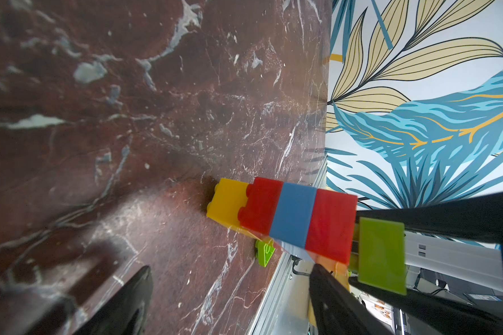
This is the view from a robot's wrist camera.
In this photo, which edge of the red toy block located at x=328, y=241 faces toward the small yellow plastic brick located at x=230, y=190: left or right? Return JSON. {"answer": "left"}
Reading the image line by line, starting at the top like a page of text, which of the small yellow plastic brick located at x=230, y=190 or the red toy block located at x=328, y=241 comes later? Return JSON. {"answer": "the red toy block"}
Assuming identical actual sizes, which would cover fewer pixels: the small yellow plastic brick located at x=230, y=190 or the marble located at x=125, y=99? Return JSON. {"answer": "the small yellow plastic brick"}
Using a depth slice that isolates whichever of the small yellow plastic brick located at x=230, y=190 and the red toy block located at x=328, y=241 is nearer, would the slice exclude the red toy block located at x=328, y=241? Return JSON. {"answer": "no"}
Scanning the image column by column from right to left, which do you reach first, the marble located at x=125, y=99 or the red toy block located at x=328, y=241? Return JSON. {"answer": "the red toy block"}
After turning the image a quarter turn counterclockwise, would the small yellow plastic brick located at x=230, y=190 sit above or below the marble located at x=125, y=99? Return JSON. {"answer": "above"}
